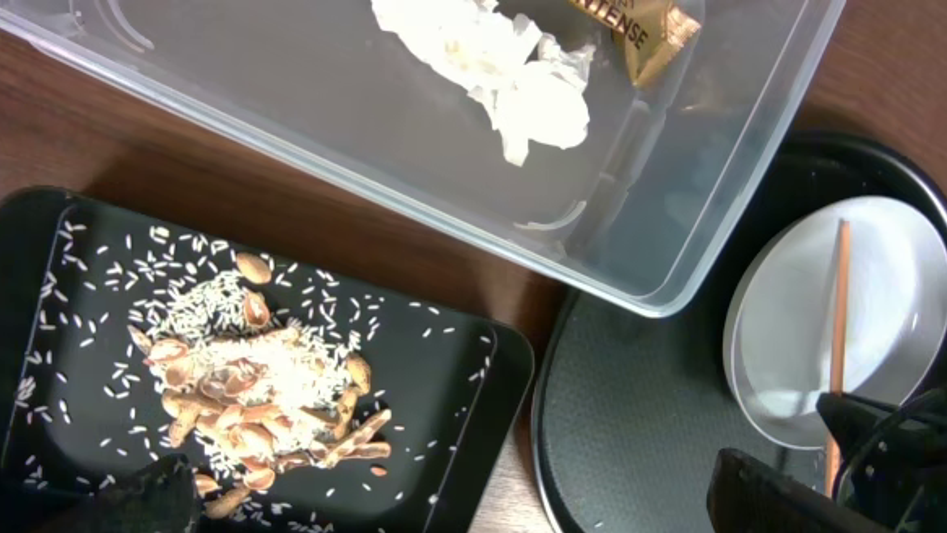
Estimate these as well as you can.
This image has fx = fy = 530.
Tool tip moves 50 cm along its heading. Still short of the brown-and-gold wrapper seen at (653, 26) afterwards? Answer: no
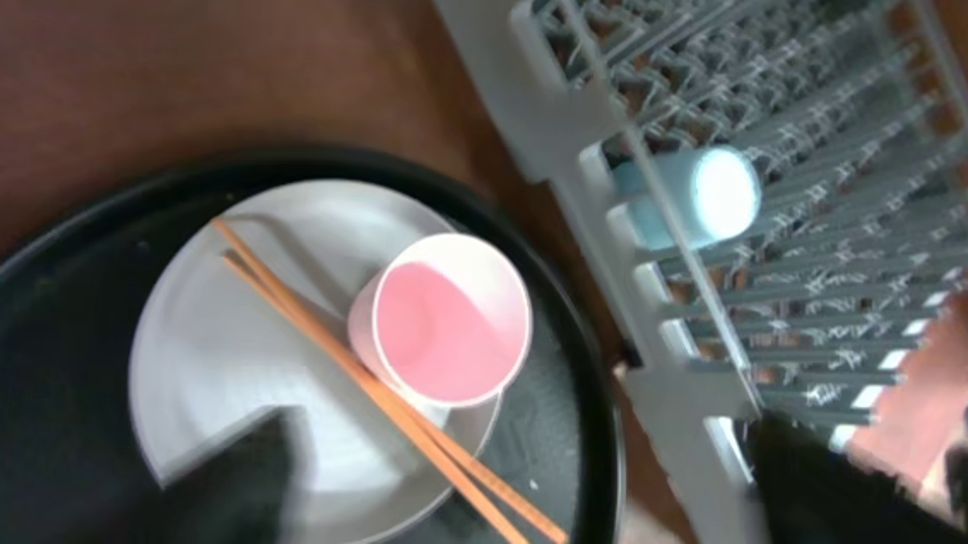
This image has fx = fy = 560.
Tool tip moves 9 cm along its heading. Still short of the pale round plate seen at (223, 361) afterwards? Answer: yes
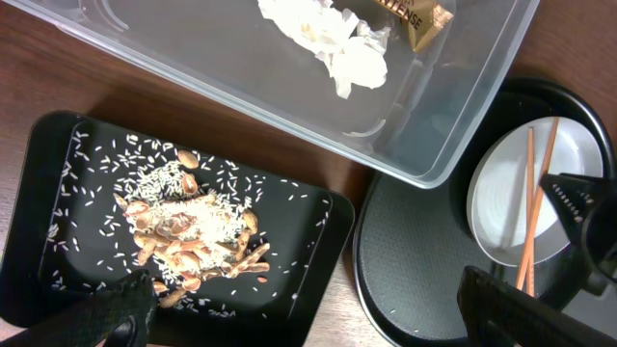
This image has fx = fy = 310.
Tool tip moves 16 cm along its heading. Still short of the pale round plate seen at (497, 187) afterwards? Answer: yes
